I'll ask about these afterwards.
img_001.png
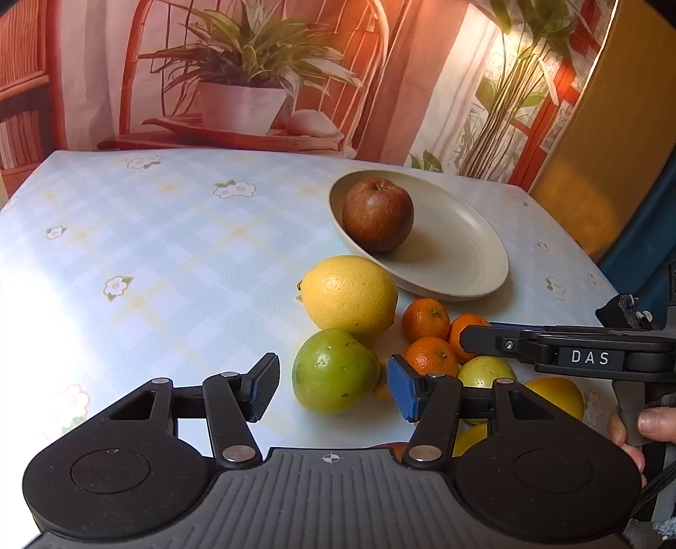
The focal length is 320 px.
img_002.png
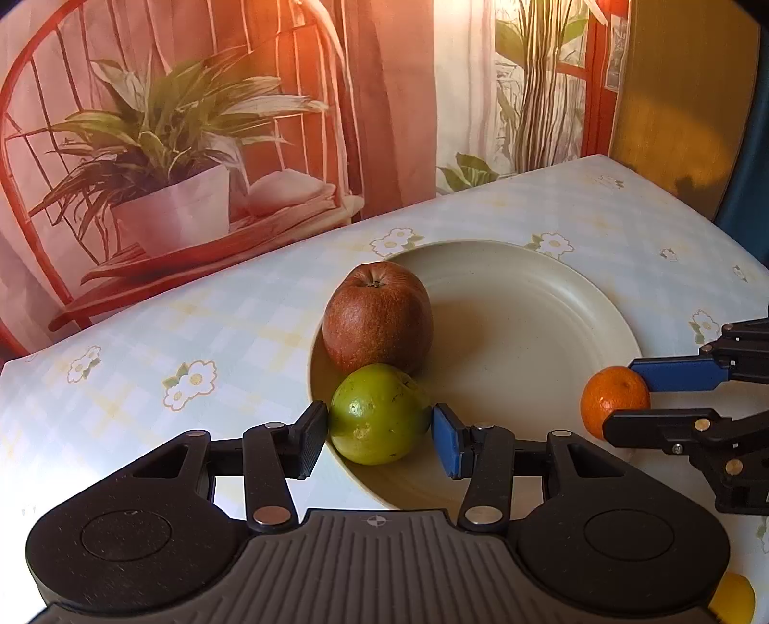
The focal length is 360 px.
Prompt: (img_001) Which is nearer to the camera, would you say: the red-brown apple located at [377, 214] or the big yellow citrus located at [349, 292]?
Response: the big yellow citrus

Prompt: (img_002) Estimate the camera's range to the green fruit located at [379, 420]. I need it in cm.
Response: around 14.1 cm

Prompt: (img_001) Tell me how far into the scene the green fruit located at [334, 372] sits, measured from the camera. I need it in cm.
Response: around 14.2 cm

